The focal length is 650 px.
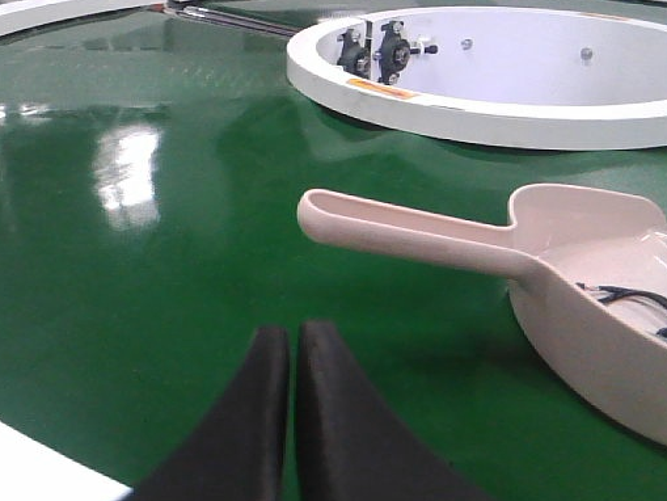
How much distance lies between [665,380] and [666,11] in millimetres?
1356

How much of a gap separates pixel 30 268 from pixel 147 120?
30.6 cm

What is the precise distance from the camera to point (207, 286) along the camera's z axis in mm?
414

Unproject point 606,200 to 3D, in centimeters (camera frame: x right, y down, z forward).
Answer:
(19.0, -3.6, 46.9)

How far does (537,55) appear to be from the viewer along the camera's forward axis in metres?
1.132

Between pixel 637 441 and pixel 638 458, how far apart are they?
1.1 cm

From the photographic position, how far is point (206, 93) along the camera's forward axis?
0.778m

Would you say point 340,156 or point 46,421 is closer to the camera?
point 46,421

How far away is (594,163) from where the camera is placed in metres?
0.615

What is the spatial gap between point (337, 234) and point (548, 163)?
36.9cm

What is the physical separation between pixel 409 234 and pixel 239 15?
3.522 ft

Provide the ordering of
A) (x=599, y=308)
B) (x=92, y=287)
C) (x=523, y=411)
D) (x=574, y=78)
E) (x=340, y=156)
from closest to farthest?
(x=599, y=308)
(x=523, y=411)
(x=92, y=287)
(x=340, y=156)
(x=574, y=78)

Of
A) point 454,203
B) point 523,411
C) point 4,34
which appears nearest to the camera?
point 523,411

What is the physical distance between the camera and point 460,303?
412 mm

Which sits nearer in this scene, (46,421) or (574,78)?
(46,421)

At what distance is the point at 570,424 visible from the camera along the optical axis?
1.080 feet

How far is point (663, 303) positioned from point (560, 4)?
124.7cm

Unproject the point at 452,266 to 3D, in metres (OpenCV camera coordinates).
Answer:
(0.060, 0.008, 0.335)

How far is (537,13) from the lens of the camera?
3.663 ft

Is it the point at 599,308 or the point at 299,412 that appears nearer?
the point at 299,412

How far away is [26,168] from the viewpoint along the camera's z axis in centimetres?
56.6

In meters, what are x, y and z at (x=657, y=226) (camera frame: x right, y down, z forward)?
(0.233, -0.018, 0.490)

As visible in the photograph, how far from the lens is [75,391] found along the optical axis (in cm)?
32.8
